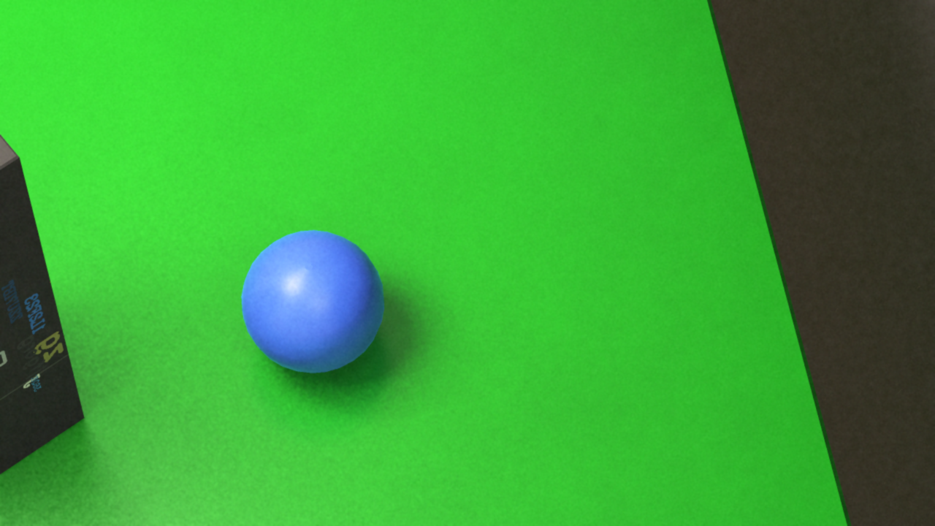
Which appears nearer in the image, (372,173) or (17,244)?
(17,244)

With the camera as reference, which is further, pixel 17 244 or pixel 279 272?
pixel 279 272

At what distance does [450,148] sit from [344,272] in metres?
0.111

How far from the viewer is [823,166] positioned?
2006 millimetres

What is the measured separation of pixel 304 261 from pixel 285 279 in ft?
0.035

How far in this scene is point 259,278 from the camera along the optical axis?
57.40 inches

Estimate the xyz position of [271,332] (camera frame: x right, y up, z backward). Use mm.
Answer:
(-77, -27, -1455)

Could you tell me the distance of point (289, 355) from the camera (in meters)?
1.459

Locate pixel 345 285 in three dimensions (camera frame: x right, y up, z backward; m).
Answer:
(-0.048, -0.009, -1.452)

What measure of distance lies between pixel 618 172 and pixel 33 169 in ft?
0.796

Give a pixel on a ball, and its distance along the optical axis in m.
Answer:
(313, 302), 1.447 m

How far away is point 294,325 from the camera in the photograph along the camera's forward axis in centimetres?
145.0

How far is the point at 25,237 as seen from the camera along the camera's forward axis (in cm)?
135.0

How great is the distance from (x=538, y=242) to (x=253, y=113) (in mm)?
135

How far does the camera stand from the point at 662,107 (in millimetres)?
1550

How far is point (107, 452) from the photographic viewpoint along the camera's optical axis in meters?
1.477

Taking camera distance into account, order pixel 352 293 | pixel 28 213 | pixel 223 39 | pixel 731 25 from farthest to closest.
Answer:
pixel 731 25
pixel 223 39
pixel 352 293
pixel 28 213

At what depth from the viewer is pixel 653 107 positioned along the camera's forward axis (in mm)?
1550
